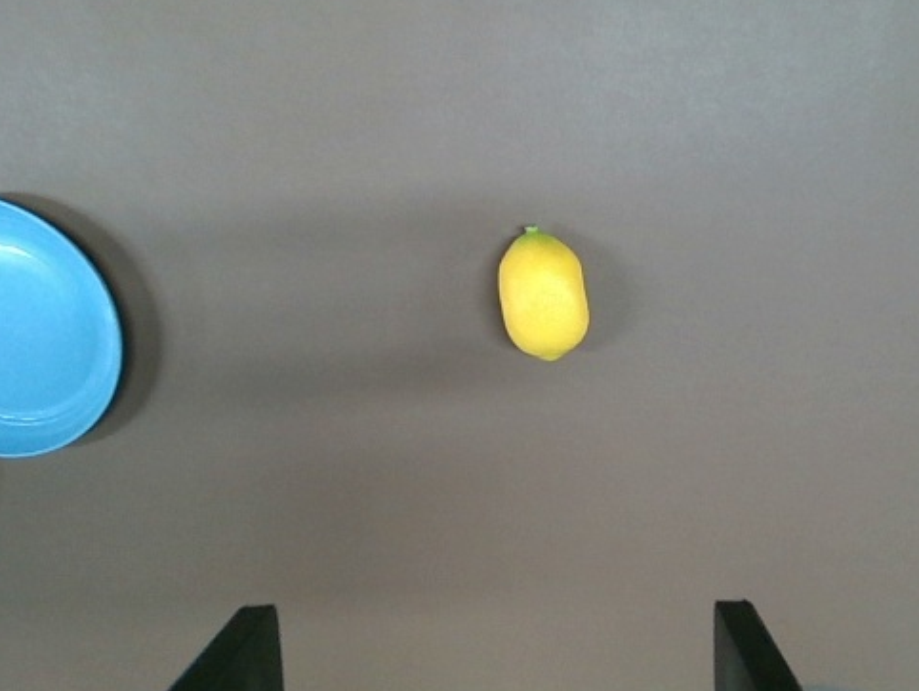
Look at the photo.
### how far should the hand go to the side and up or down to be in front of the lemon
0.5 inches right; 1.7 inches up

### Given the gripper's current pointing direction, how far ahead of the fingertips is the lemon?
12.9 inches

